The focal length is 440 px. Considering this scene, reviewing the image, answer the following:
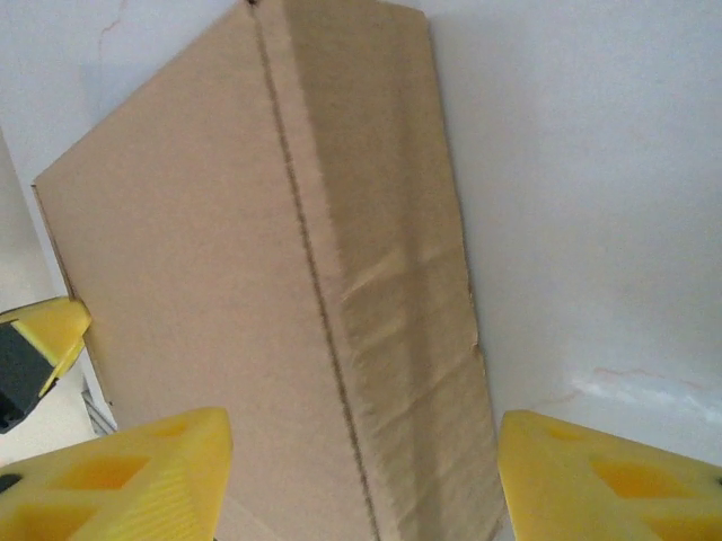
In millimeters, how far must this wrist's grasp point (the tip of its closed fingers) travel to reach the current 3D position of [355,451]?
31

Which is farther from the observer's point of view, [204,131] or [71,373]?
[71,373]

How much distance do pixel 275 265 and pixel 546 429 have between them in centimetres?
7.7

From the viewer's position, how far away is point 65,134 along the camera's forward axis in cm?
37.6

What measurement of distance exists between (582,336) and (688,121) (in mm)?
55

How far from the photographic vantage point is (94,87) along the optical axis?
0.984 ft

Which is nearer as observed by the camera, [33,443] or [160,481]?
[160,481]

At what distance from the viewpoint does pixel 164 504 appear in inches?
2.54

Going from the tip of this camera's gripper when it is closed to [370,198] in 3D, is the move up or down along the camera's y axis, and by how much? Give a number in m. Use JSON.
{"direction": "up", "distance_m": 0.051}

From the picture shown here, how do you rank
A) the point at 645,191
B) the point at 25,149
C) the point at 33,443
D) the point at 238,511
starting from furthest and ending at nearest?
the point at 33,443 → the point at 25,149 → the point at 238,511 → the point at 645,191

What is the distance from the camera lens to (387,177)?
4.47 inches

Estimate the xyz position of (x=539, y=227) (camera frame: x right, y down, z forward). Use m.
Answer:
(0.047, -0.011, 0.115)

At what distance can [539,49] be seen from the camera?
0.337ft

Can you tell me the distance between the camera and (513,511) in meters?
0.09

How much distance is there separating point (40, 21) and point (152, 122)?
293mm

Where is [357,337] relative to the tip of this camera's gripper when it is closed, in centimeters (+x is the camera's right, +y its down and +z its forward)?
(-0.2, -1.7, 1.7)

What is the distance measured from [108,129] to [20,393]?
19.6 cm

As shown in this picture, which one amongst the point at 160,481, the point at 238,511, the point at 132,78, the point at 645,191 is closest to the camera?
the point at 160,481

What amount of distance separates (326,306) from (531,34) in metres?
0.08

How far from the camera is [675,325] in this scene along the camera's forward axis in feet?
0.33

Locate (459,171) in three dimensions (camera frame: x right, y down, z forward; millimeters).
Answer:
(29, -28, 126)

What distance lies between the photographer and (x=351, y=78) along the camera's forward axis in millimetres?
105

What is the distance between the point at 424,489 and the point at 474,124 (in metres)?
0.10

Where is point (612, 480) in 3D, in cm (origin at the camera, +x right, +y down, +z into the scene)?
(4.1, 3.4, 7.1)

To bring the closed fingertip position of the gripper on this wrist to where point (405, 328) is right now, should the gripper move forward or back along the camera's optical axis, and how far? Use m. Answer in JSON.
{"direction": "forward", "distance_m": 0.026}

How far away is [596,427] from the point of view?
120 millimetres

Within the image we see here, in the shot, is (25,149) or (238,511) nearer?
(238,511)
